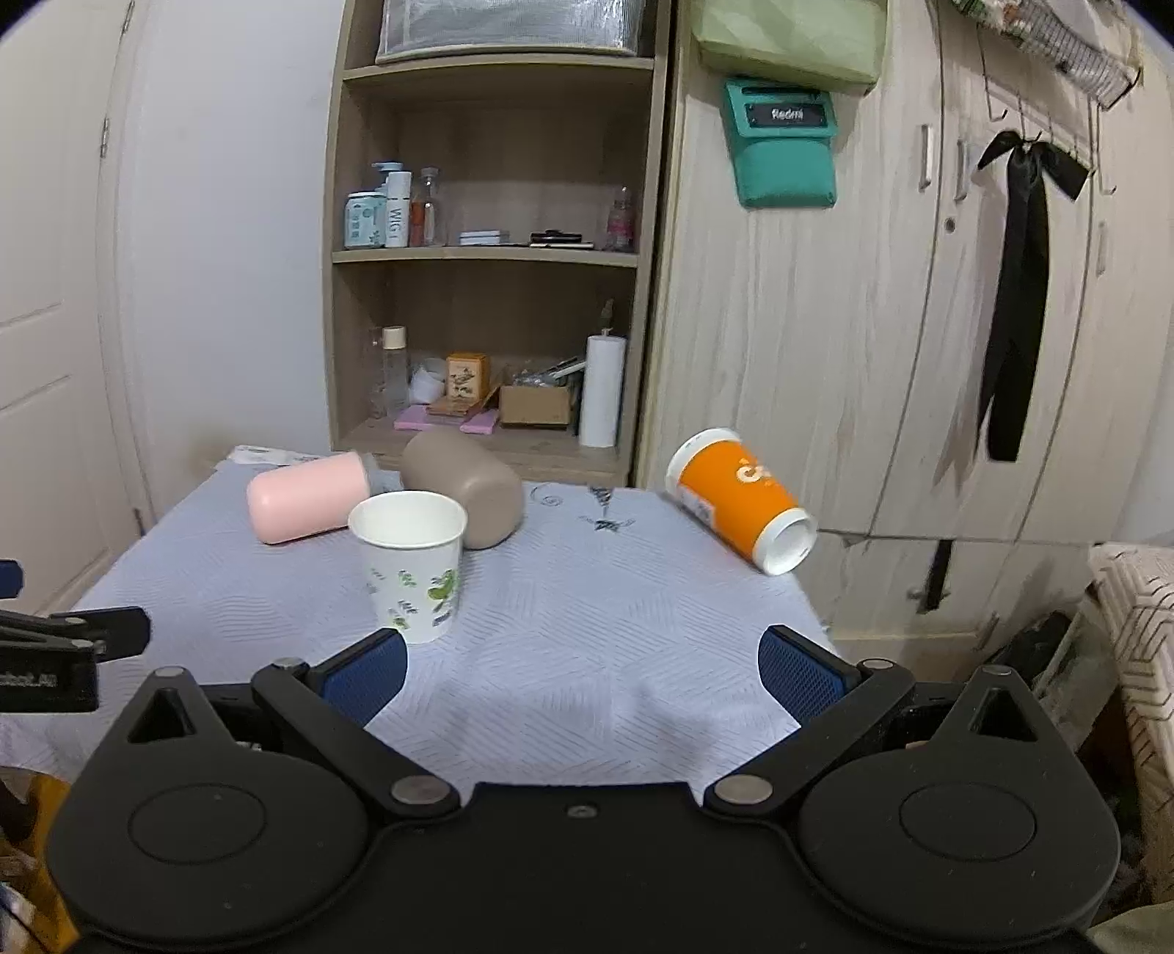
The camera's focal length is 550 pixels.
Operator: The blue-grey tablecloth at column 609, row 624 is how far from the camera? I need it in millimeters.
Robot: 371
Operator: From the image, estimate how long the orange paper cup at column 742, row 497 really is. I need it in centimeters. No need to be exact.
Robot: 15
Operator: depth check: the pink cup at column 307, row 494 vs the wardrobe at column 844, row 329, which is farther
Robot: wardrobe
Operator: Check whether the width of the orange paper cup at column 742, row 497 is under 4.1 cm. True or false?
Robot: false
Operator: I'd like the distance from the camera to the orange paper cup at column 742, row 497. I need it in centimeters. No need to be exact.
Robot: 45
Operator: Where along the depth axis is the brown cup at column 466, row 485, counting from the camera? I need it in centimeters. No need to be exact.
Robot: 40
